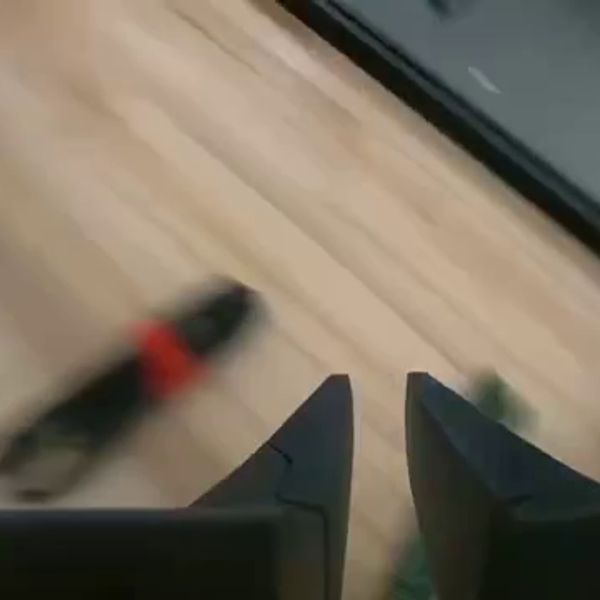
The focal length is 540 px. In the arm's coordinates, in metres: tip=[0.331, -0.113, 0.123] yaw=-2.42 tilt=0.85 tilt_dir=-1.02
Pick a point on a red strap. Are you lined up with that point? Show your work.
Red strap: pixel (170, 364)
Spot straight below the gripper: (292, 493)
Offset right in the image ~ -0.056 m
Offset up in the image ~ 0.048 m
Image right, in the arm's axes = (cos(yaw), sin(yaw)) = (cos(-2.42), sin(-2.42)) = (-0.751, -0.661)
Image up, in the arm's axes = (-sin(yaw), cos(yaw)) = (0.661, -0.751)
Move = offset right * image right + offset up * image up = -0.056 * (-0.751, -0.661) + 0.048 * (0.661, -0.751) = (0.074, 0.001) m
Target = tip + move = (0.331, -0.113) + (0.074, 0.001) = (0.405, -0.112) m
Length of the move = sqrt(0.074**2 + 0.001**2) = 0.074 m
Lined up (within 0.02 m)? 0.074 >= 0.02, so no
